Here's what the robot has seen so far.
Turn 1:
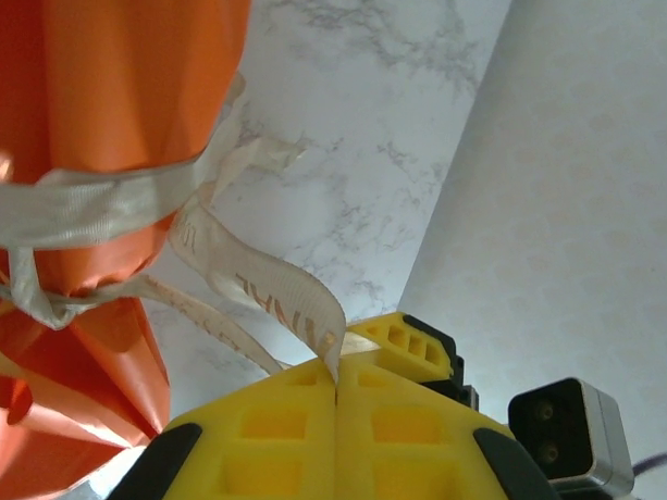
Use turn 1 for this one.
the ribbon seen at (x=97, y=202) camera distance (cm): 15.4
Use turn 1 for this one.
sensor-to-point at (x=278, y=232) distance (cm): 38.1
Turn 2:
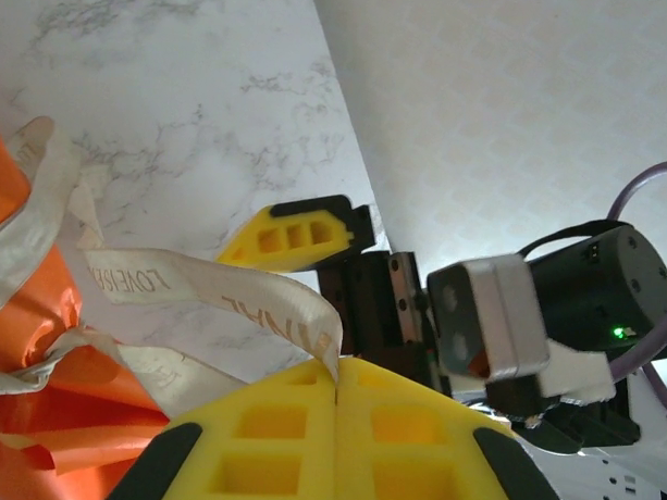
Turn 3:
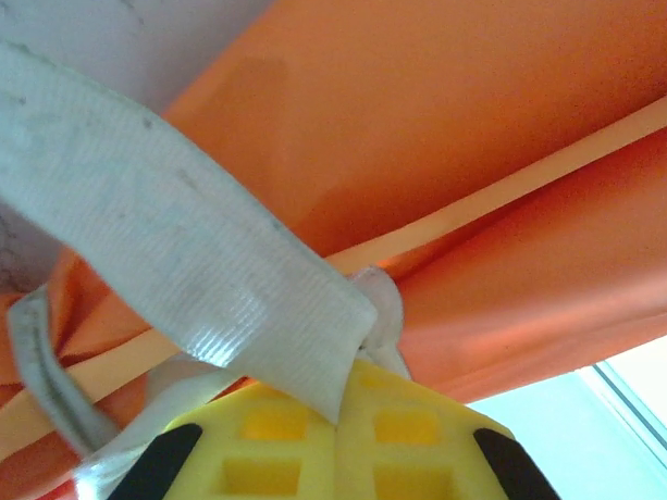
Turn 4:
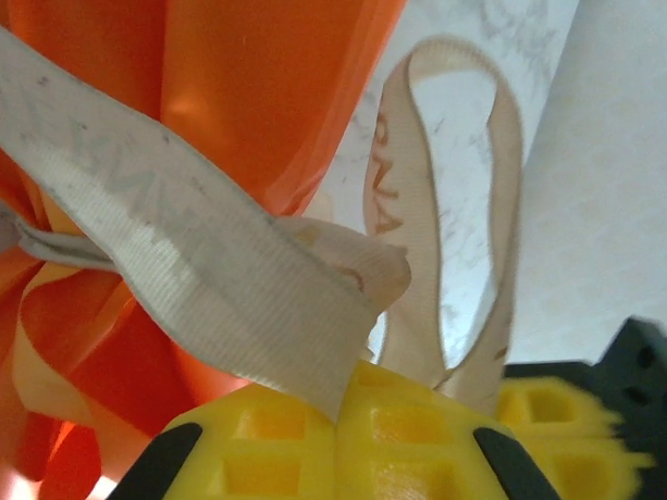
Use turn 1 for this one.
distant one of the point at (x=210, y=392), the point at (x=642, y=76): point at (x=642, y=76)
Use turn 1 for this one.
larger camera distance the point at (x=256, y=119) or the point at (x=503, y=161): point at (x=503, y=161)
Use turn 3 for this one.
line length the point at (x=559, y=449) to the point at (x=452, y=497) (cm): 67.0
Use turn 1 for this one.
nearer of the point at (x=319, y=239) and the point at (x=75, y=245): point at (x=75, y=245)
